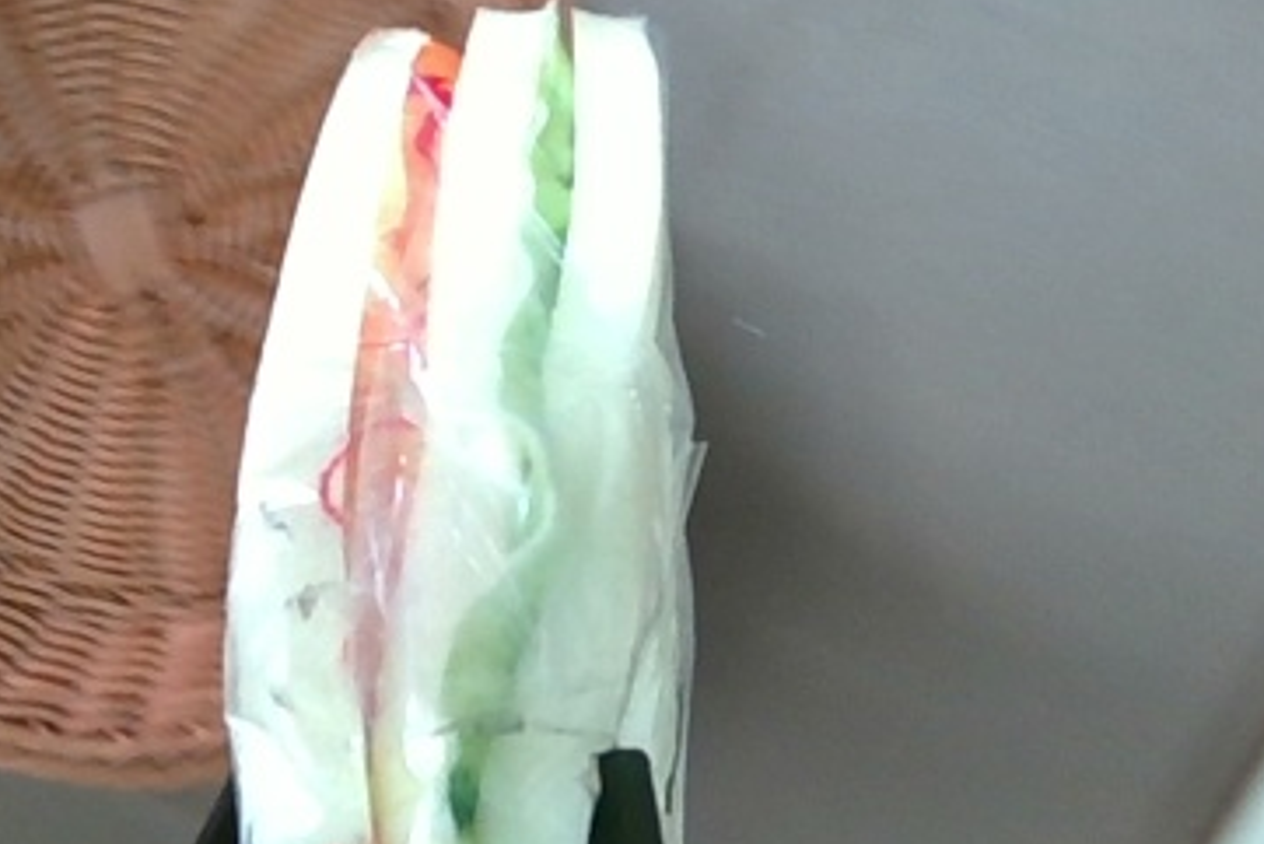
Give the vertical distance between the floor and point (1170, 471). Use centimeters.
It's 0.0 cm up.
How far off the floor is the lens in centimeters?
It's 38.0 cm up.
